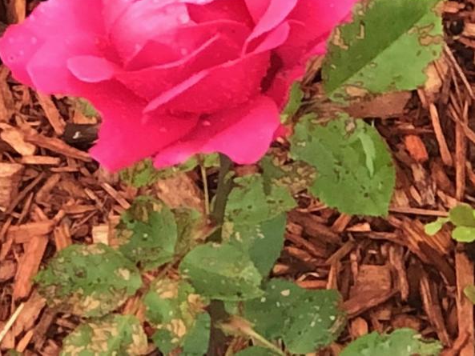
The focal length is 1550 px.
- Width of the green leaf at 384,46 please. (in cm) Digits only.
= 2.6
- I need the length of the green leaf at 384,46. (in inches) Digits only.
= 1.5
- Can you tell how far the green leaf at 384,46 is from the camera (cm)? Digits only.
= 40.2
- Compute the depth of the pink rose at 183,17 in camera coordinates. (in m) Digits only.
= 0.349
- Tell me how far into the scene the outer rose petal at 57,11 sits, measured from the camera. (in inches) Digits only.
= 14.5
